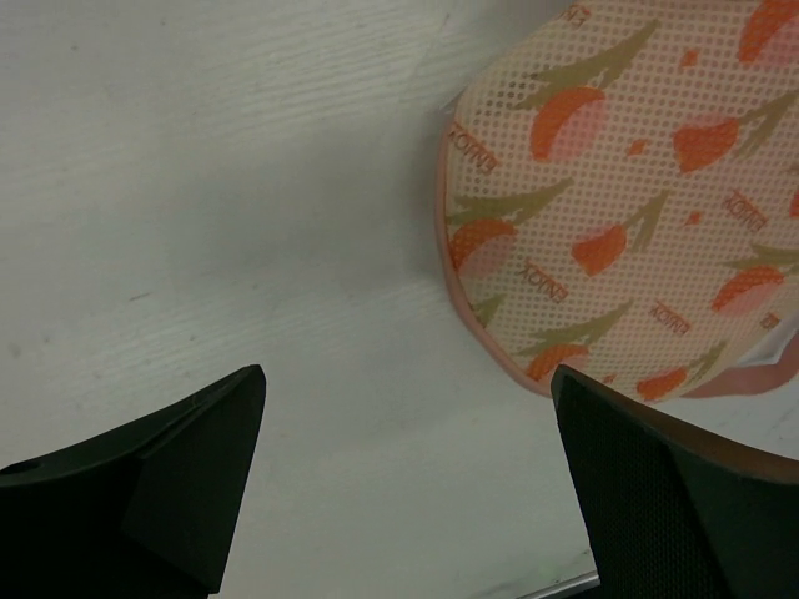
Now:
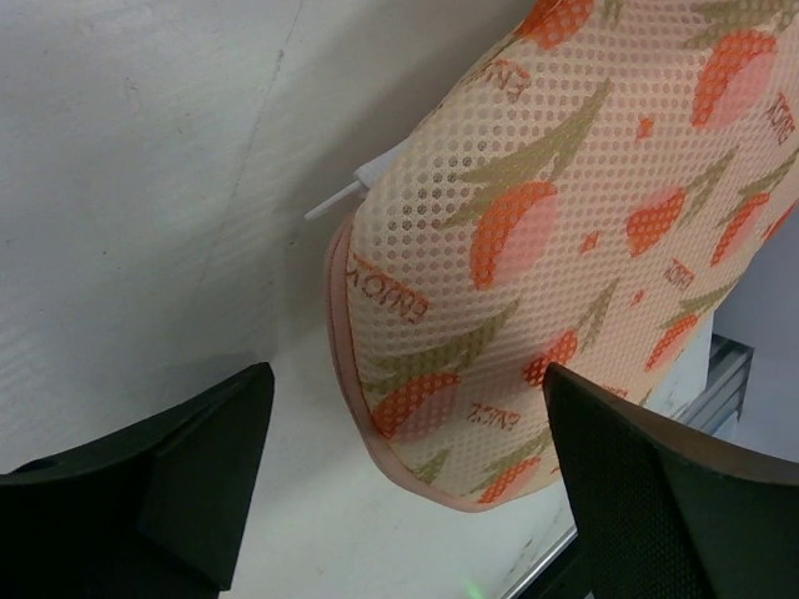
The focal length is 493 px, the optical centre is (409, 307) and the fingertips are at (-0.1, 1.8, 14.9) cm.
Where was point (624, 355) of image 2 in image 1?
[682, 278]
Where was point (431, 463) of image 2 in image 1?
[487, 303]
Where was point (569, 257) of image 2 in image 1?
[617, 156]
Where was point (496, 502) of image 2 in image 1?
[543, 384]
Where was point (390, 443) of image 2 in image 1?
[458, 274]
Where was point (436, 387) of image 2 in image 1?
[495, 233]
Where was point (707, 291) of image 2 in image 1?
[789, 246]
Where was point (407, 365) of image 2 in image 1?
[476, 205]
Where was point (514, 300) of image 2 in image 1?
[565, 178]
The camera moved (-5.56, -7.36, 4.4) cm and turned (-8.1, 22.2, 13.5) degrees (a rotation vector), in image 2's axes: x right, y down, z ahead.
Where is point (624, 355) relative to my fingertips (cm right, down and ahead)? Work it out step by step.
In image 1: (682, 278)
Lens distortion: small
Without the rotation = (682, 278) rotated by (8.1, -22.2, -13.5) degrees = (452, 178)
Shift in y = 178 − 355 = -177 px
Pixels from centre = 178 − 307 = -129 px
Depth = (focal length × move down − pixels from centre × move ahead) ÷ shift = (493 × (-7.36) − (-129) × 4.4) ÷ (-177) = (-3628.48 − (-567.6)) ÷ (-177) = -3060.88 ÷ (-177) = 17.3 cm
Right of the camera = (x − centre x) × depth ÷ focal length = (624 − 409) × 17.3 ÷ 493 = 7.5 cm
Down from the camera = (y − centre y) × depth ÷ focal length = (355 − 307) × 17.3 ÷ 493 = 1.7 cm
From the fingertips = (right, down, depth) − fingertips = (7.5, 1.7, 17.3) − (-0.1, 1.8, 14.9) = (7.6, -0.1, 2.4) cm
Between the fingers? no
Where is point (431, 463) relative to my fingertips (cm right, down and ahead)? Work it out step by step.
In image 1: (487, 303)
Lens distortion: small
Without the rotation = (487, 303) rotated by (8.1, -22.2, -13.5) degrees = (283, 236)
Shift in y = 236 − 463 = -227 px
Pixels from centre = 236 − 307 = -71 px
Depth = (focal length × move down − pixels from centre × move ahead) ÷ shift = (493 × (-7.36) − (-71) × 4.4) ÷ (-227) = (-3628.48 − (-312.4)) ÷ (-227) = -3316.08 ÷ (-227) = 14.6 cm
Right of the camera = (x − centre x) × depth ÷ focal length = (431 − 409) × 14.6 ÷ 493 = 0.7 cm
Down from the camera = (y − centre y) × depth ÷ focal length = (463 − 307) × 14.6 ÷ 493 = 4.6 cm
From the fingertips = (right, down, depth) − fingertips = (0.7, 4.6, 14.6) − (-0.1, 1.8, 14.9) = (0.8, 2.8, -0.3) cm
Between the fingers? maybe
